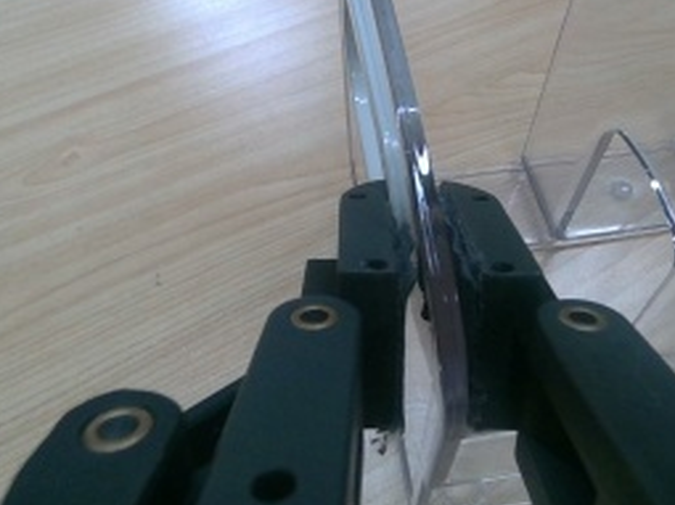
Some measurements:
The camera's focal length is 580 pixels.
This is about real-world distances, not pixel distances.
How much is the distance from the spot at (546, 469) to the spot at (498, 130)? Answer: 23 cm.
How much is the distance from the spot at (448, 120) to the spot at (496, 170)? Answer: 4 cm.
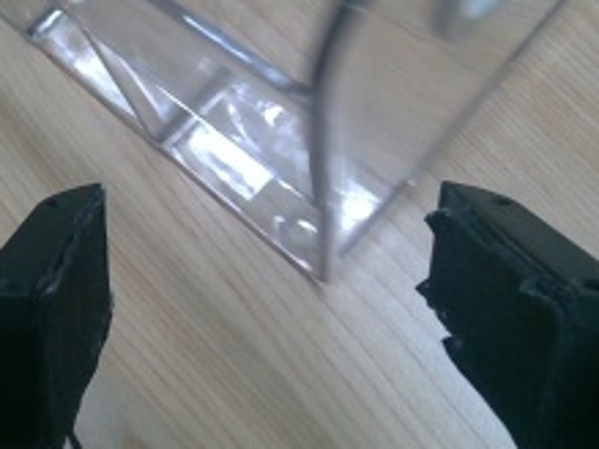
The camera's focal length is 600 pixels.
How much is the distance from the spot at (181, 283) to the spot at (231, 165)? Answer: 5 cm.
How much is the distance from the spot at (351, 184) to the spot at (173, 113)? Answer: 7 cm.
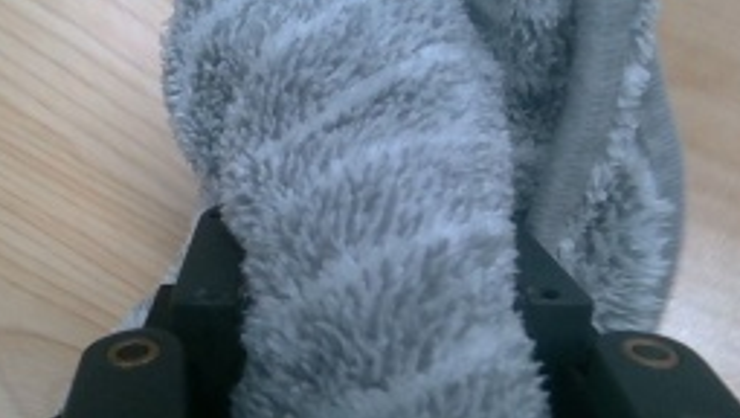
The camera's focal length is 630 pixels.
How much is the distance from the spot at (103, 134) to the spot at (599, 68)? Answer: 11 cm.
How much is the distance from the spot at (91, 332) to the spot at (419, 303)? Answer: 9 cm.
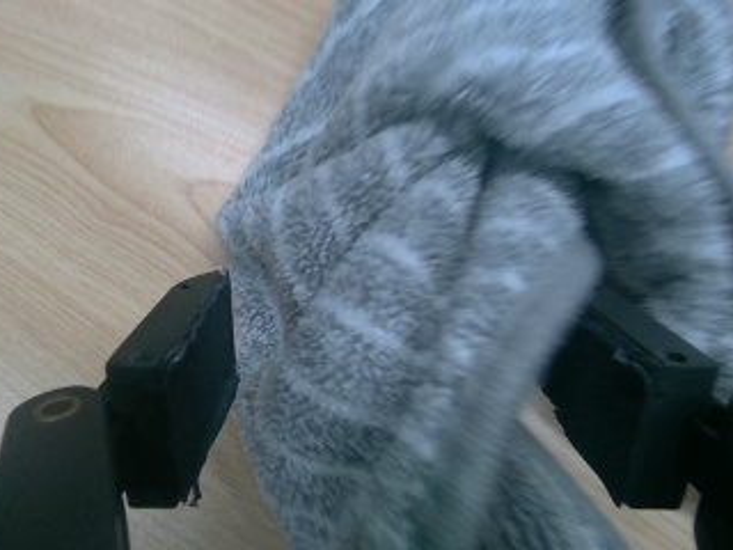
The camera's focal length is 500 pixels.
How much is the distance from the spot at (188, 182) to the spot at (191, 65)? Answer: 4 cm.
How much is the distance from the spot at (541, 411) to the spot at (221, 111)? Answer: 12 cm.
